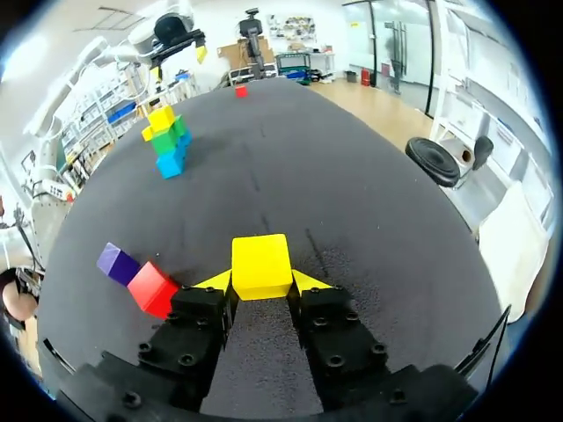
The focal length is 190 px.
pixel (144, 86) depth value (inches):
115.0
z offset pixel (204, 63) from pixel (130, 149) (inches):
103.0
deeper of pixel (253, 276) and pixel (195, 72):
pixel (195, 72)
depth of pixel (348, 195) (inches):
6.7
pixel (295, 135) z-depth (inches):
10.3
dist pixel (144, 86) to pixel (348, 195) (inches):
191.5
